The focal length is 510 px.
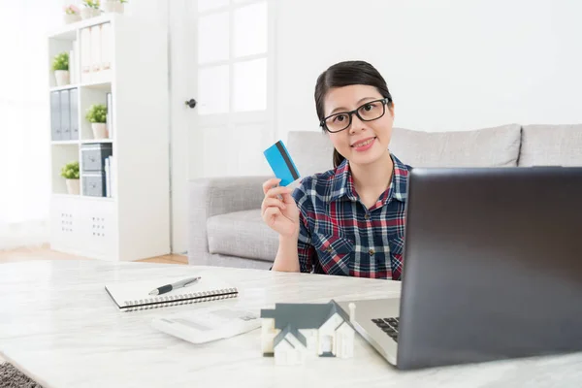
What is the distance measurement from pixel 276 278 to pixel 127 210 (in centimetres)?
247

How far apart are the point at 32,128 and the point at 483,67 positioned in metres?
3.03

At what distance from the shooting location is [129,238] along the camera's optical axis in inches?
126

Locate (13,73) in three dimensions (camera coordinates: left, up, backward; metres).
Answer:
(1.93, 0.84, -3.52)

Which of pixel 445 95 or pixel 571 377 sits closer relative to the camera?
pixel 571 377

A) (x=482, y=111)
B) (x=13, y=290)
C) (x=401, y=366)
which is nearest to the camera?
(x=401, y=366)

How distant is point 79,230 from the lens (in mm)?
3414

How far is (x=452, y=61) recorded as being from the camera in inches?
90.4

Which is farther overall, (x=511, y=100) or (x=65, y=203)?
(x=65, y=203)

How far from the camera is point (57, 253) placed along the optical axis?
3.47 meters

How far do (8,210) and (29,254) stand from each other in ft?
1.23

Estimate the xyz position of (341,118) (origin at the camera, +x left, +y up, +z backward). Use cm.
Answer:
(-11, 16, -108)

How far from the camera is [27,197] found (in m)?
3.60

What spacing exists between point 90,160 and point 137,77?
625 mm

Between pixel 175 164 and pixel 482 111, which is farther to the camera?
pixel 175 164

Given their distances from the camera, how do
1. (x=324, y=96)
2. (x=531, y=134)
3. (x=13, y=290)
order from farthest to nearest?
(x=531, y=134), (x=324, y=96), (x=13, y=290)

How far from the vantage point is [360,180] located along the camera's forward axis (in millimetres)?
1181

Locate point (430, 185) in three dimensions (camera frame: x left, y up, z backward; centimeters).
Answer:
(-13, 1, -46)

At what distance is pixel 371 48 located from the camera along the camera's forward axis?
2555 millimetres

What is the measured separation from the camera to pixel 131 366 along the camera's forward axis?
0.54 m

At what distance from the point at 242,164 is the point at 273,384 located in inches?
109

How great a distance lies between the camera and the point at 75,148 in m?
3.72

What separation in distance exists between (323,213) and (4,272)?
68 cm
